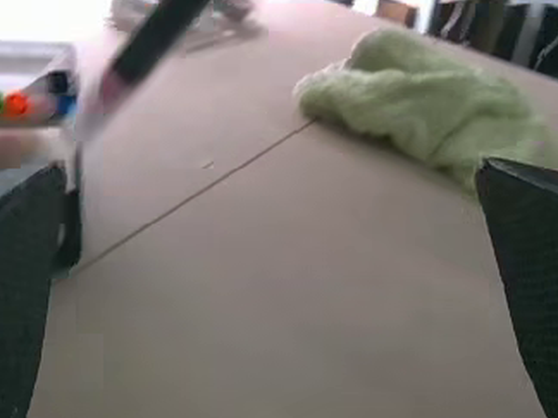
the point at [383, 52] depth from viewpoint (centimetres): 51.8
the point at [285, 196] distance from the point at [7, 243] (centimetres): 33.5
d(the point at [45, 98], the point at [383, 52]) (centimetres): 30.2
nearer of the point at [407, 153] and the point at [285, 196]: point at [285, 196]
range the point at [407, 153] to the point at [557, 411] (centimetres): 41.3
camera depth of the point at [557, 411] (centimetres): 8.5
